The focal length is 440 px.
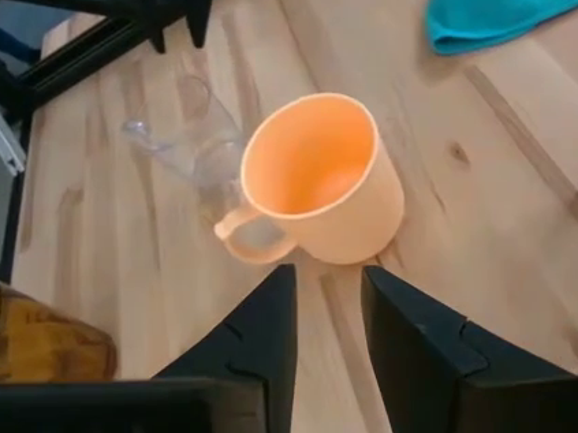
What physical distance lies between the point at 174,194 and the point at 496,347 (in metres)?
0.385

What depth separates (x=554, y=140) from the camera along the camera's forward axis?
290 mm

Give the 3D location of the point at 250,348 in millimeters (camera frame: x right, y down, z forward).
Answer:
(-6, 19, 65)

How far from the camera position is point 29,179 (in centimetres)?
54.6

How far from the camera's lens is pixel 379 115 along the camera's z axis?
362 millimetres

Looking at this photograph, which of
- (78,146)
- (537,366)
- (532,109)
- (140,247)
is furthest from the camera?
(78,146)

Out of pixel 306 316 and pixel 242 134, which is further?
pixel 242 134

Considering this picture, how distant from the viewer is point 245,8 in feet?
1.684

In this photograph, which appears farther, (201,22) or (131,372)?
(131,372)

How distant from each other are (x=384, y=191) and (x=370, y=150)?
0.029 metres

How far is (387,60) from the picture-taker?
1.261 ft

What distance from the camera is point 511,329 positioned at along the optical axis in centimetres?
25.2

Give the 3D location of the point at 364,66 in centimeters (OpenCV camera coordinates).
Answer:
(6.7, -13.4, 39.3)

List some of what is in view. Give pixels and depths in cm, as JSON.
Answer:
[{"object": "mug", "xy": [320, 183], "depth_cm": 31.7}]

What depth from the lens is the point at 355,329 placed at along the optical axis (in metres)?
0.291

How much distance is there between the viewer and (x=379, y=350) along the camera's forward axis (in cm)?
9.4

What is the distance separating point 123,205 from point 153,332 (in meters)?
0.147

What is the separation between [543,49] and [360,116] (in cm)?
17.3
